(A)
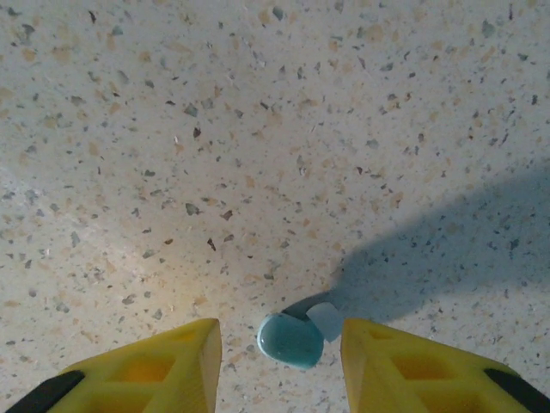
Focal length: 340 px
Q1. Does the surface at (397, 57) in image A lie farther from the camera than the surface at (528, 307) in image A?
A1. No.

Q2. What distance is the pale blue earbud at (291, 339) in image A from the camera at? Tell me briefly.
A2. Close to 0.10 m.

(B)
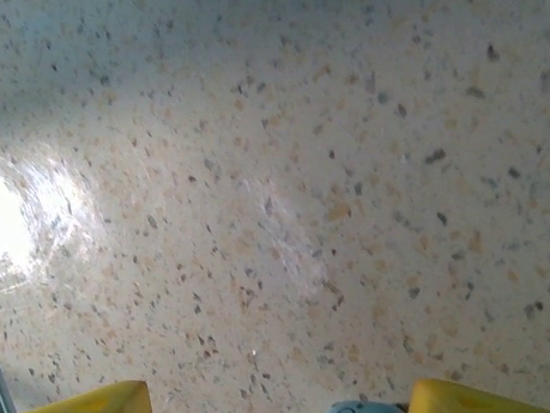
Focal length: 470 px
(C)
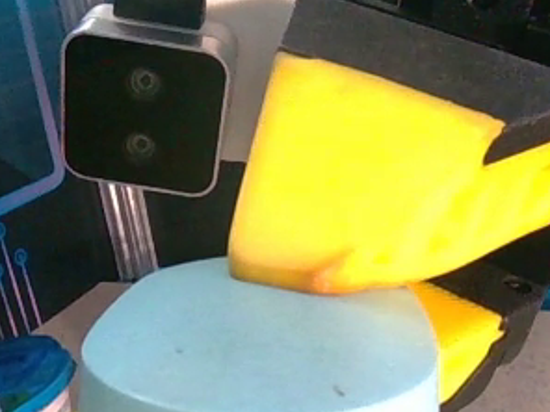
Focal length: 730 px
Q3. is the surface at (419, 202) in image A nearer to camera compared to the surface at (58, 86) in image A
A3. No.

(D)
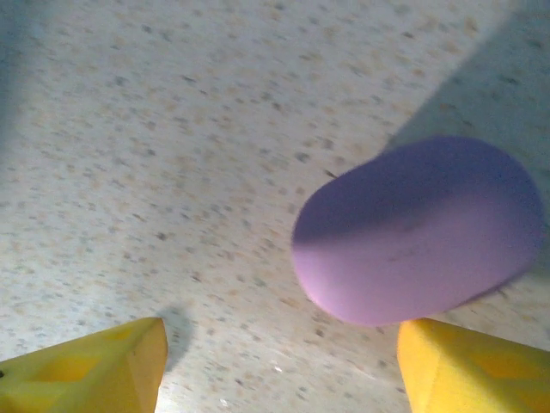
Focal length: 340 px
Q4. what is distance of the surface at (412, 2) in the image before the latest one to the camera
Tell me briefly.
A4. Looks like 0.16 m.

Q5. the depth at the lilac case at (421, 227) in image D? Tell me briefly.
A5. Maybe 0.08 m.

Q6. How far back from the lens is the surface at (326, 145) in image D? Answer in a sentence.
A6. That's 0.11 m.

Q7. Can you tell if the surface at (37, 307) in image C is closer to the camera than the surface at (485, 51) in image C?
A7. No.

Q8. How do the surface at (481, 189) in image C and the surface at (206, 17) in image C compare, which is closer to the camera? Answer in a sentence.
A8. It looks like the surface at (481, 189) in image C is nearer.

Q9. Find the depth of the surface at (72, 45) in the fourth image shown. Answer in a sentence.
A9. I'd estimate 0.17 m.

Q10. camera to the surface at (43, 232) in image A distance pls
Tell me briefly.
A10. Depth: 0.09 m.

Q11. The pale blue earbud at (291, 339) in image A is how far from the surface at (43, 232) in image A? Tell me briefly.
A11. Looks like 0.08 m.

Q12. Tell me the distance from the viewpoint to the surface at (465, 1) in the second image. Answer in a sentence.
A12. That's 0.09 m.

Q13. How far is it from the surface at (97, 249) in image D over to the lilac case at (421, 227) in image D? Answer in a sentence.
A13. My estimate is 0.15 m.

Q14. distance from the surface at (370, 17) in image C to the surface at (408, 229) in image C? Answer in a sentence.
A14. That's roughly 0.05 m.

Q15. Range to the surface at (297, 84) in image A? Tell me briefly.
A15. 0.09 m from the camera.

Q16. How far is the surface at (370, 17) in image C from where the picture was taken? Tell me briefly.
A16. Estimated at 0.13 m.

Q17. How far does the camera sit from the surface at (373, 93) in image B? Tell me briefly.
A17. 0.10 m, roughly.

